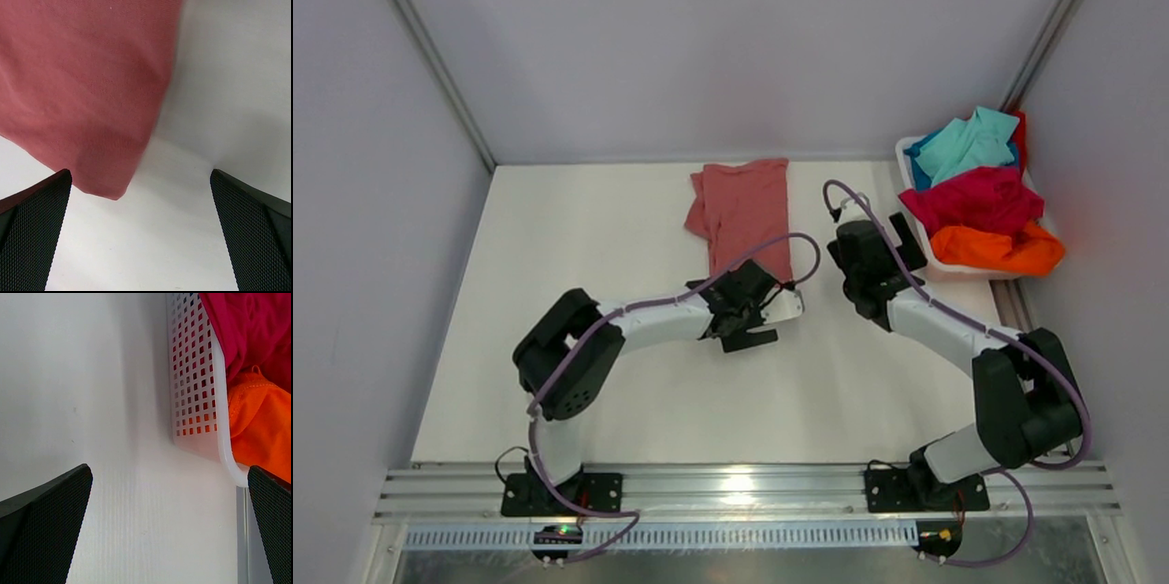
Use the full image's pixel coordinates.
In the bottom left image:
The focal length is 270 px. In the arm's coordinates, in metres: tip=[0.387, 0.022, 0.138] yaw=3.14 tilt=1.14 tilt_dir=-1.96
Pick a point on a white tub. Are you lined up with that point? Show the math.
White tub: pixel (192, 377)
Where the gripper would land, going straight down: (84, 470)
Error right in the image: about 0.080 m
Error up in the image: about 0.090 m
Image right, in the arm's axes = (cos(yaw), sin(yaw)) = (cos(3.14), sin(3.14)) = (-1.000, 0.002)
Image up, in the arm's axes = (-sin(yaw), cos(yaw)) = (-0.002, -1.000)
Move = error right * image right + error up * image up = 0.080 * (-1.000, 0.002) + 0.090 * (-0.002, -1.000) = (-0.080, -0.090) m
New position = tip + move = (0.387, 0.022) + (-0.080, -0.090) = (0.307, -0.068) m
Distance to move = sqrt((-0.080)^2 + (-0.090)^2) = 0.120 m
Lined up (within 0.02 m)? 0.120 >= 0.02, so no
